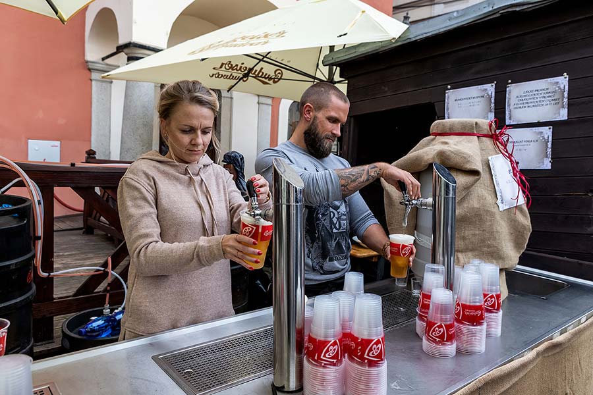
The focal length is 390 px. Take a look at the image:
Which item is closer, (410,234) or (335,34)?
(410,234)

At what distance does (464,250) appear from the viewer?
151 centimetres

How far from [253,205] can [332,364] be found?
443mm

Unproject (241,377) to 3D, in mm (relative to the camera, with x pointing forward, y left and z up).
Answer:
(957, 136, -445)

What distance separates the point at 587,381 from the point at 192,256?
1626mm

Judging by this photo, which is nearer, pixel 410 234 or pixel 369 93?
pixel 410 234

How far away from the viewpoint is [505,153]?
5.20 feet

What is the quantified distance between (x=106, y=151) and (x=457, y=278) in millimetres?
8682

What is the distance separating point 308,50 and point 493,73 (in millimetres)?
2410

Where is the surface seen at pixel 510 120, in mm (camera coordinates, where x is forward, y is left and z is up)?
(2650, -1463, 525)

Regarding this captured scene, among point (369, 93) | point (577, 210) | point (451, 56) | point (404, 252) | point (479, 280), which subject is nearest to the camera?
point (479, 280)

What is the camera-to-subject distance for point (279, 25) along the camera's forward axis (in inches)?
113

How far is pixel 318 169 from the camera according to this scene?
2.16 m

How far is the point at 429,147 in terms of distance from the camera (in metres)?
1.51

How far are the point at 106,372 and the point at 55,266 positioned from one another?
182 inches

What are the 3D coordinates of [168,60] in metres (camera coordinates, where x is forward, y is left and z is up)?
(3.01, 1.00, 1.06)

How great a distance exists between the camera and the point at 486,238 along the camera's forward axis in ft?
4.86

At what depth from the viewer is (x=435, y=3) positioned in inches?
497

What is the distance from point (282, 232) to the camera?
836 mm

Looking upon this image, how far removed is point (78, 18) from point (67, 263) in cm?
581

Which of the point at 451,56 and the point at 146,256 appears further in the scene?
the point at 451,56

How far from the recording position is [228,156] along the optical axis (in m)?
3.56

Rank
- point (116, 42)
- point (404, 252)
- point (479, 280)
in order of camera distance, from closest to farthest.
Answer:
1. point (479, 280)
2. point (404, 252)
3. point (116, 42)
